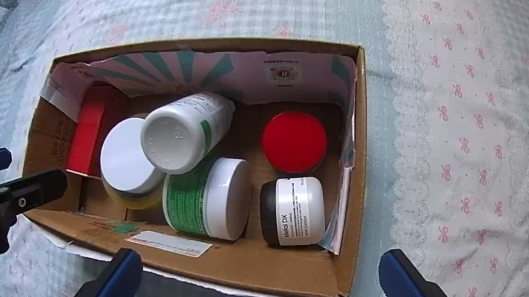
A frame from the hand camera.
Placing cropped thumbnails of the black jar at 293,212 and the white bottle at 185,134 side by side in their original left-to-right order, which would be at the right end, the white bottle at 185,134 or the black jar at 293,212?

The black jar

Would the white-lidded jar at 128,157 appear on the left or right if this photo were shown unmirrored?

Left

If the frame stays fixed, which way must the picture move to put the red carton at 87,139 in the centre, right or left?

Right

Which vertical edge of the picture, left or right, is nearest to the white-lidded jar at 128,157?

Left

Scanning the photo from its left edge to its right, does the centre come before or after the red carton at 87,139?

After

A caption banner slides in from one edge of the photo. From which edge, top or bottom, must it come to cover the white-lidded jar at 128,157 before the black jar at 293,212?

Top

